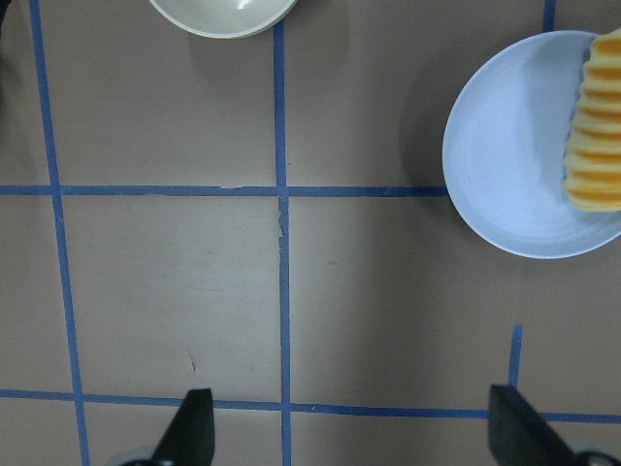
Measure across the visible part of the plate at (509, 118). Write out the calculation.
True span ≈ 19.2 cm
Edges: (512, 46), (541, 257)
Apparent span = √((541 − 512)² + (257 − 46)²) = 213 px
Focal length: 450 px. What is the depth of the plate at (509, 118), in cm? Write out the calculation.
Depth = focal length × true span / apparent span = 450 × 19.2 / 213 = 40.6 cm
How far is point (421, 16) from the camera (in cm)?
41.2
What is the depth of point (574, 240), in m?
0.43
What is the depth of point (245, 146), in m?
0.45
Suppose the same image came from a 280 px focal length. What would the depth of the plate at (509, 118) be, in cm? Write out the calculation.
Depth = focal length × true span / apparent span = 280 × 19.2 / 213 = 25.2 cm
